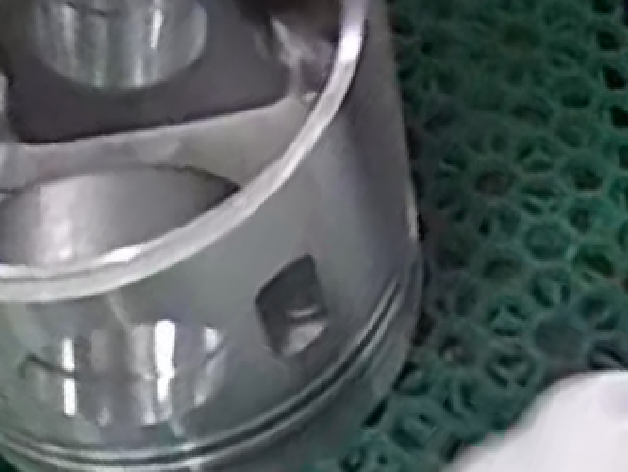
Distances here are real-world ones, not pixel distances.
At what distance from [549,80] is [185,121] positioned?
0.301ft

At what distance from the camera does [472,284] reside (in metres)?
0.294

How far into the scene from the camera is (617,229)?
29.7 centimetres

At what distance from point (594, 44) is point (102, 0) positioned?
0.120 meters

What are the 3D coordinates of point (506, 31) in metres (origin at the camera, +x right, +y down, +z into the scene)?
(0.047, -0.050, 0.327)

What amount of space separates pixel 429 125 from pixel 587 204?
4.3cm

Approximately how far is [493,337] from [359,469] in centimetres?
4.0

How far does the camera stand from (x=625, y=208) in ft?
0.983

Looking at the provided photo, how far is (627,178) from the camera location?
0.996ft

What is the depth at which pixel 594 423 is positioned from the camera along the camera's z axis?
0.191 meters

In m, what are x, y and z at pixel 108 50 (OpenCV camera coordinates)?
(-0.041, -0.038, 0.275)

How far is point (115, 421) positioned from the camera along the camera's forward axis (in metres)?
0.237

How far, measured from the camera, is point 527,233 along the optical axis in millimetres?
298

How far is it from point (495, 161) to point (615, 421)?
12.7 cm

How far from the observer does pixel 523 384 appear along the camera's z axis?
0.279m

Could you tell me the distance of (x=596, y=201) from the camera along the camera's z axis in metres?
0.300

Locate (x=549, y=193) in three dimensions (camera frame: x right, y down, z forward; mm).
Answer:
(54, -10, 303)
